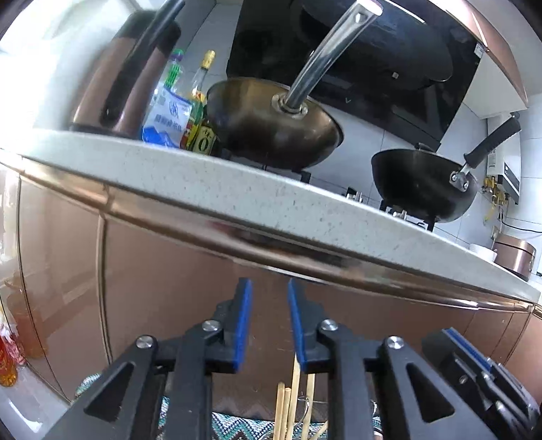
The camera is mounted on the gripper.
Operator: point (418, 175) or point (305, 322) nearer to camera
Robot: Point (305, 322) is the nearer one.
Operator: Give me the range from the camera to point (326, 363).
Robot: The camera is 0.065 m from point (326, 363).
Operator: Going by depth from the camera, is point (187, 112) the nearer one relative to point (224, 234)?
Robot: No
